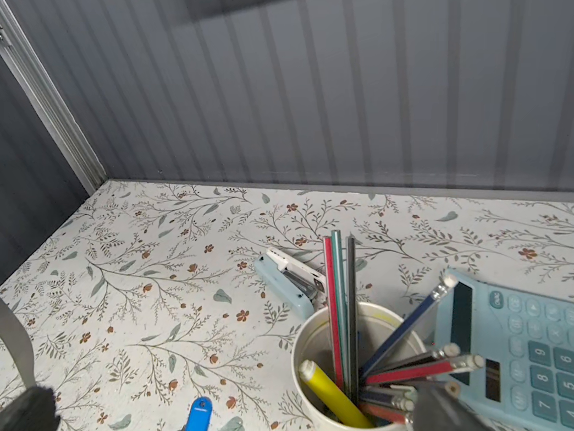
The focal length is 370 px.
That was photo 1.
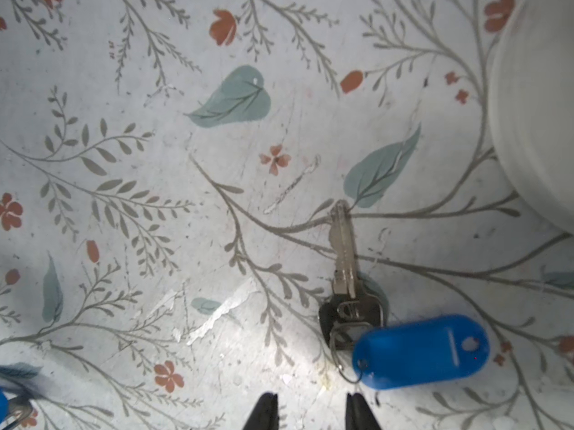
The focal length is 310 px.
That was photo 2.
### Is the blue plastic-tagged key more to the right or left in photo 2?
right

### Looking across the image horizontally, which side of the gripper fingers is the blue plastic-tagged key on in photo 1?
left

